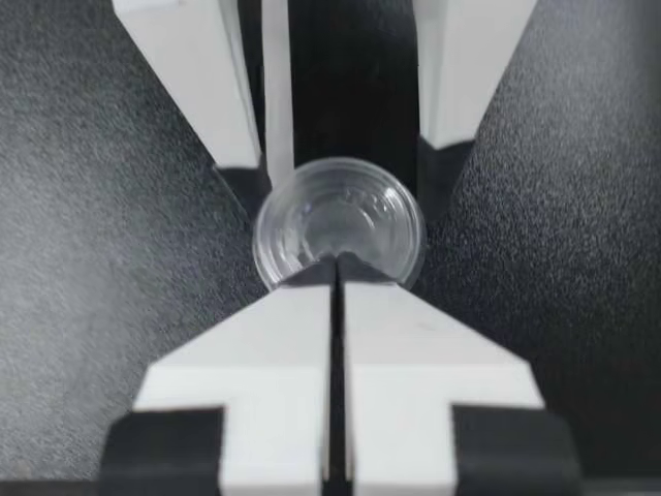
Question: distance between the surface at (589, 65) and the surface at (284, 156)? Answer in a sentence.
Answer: From the surface at (589, 65) to the surface at (284, 156) it is 0.106 m.

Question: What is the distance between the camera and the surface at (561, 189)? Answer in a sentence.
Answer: The surface at (561, 189) is at a depth of 0.208 m.

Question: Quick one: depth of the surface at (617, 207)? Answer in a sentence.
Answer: The estimated depth of the surface at (617, 207) from the camera is 0.206 m.

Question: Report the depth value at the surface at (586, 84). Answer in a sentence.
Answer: The image puts the surface at (586, 84) at a depth of 0.217 m.

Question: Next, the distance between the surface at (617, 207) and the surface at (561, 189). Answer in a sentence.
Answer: The segment joining the surface at (617, 207) and the surface at (561, 189) has a length of 0.018 m.

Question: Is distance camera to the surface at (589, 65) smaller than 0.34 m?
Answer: yes

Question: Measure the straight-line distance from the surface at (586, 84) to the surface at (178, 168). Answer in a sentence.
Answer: The estimated distance from the surface at (178, 168) to the surface at (586, 84) is 0.137 m.

